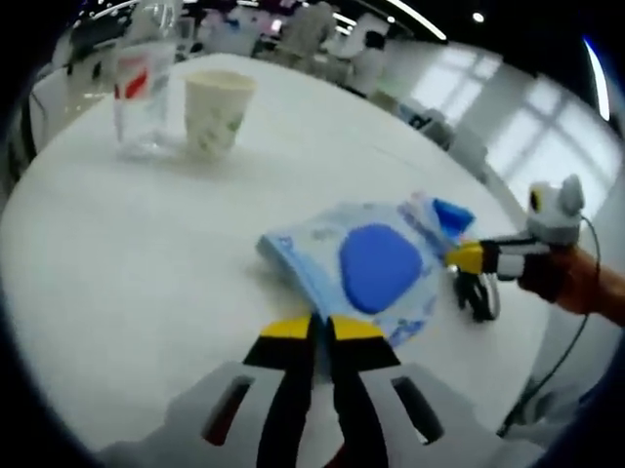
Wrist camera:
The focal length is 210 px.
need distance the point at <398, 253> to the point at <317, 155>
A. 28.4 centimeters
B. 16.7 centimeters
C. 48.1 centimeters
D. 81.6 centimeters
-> B
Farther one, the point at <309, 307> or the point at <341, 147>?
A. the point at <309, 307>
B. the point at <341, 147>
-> B
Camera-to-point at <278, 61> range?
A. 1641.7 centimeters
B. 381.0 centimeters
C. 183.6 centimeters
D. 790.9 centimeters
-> C
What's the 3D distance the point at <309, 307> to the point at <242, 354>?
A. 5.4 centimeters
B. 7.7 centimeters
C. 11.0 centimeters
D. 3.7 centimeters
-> A
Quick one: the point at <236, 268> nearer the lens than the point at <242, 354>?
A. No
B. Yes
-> A
